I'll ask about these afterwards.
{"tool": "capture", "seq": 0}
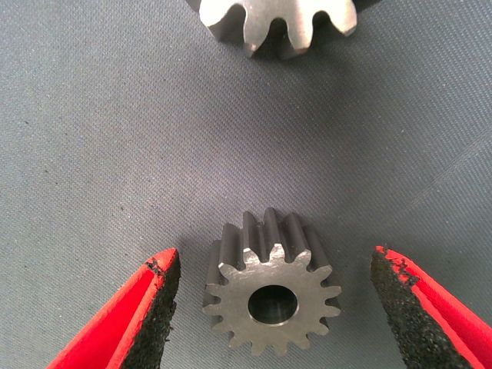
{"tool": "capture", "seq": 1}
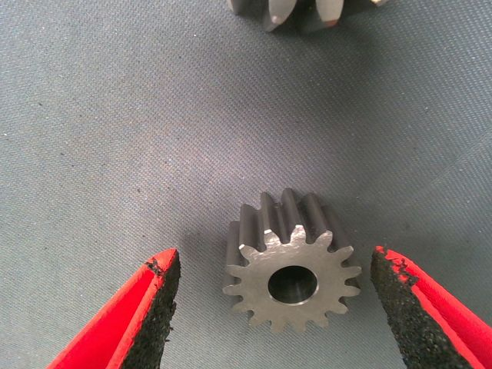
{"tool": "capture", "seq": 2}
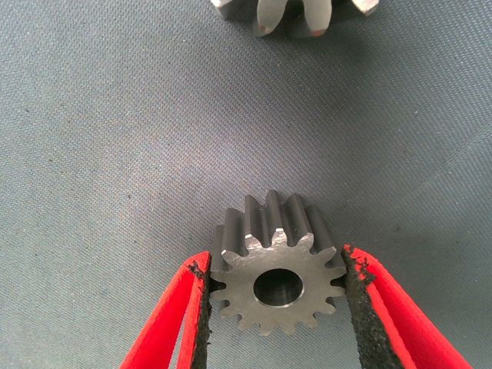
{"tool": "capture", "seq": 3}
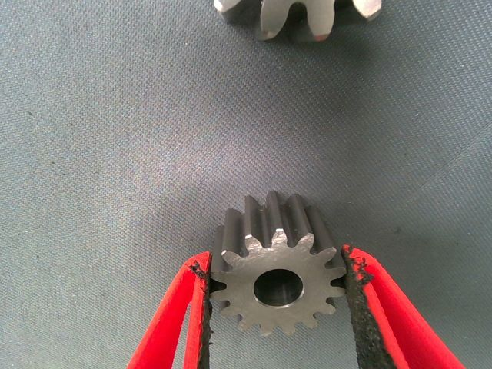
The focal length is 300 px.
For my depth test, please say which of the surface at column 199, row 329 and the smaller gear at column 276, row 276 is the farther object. smaller gear at column 276, row 276
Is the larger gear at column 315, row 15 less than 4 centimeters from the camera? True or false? False.
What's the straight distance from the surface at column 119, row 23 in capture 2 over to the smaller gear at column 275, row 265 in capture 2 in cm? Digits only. 8
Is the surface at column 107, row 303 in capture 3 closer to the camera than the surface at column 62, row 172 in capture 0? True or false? False.
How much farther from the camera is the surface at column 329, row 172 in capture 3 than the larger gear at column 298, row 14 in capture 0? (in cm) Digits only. 5
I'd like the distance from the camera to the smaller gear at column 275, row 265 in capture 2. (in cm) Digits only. 8
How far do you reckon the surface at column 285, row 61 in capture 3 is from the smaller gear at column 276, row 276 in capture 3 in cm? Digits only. 7
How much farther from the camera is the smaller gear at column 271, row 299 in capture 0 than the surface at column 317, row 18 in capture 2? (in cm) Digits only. 4
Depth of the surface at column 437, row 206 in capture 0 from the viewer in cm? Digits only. 11
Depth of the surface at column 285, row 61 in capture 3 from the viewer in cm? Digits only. 9
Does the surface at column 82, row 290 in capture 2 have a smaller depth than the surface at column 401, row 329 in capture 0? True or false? False.
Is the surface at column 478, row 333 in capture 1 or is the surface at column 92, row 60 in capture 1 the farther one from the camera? surface at column 92, row 60 in capture 1
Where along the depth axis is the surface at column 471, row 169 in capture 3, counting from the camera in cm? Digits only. 11
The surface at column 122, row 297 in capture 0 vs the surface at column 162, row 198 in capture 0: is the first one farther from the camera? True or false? False.
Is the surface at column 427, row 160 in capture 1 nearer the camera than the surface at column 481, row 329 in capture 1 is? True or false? False.
